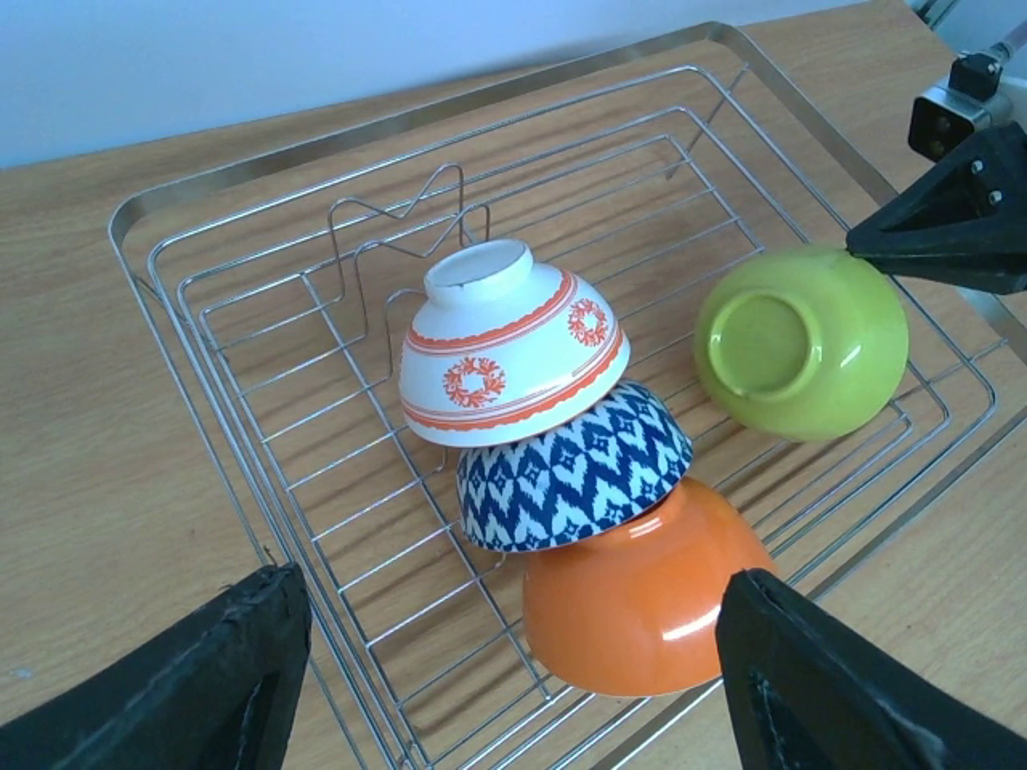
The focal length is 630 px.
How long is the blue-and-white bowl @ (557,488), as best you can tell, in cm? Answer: 10
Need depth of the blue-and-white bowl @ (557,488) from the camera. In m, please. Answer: 0.25
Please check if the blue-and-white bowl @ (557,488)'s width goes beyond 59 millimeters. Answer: no
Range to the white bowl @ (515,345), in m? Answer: 0.25
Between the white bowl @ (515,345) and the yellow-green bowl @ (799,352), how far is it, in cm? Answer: 15
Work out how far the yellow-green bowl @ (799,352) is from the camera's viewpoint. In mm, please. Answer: 307
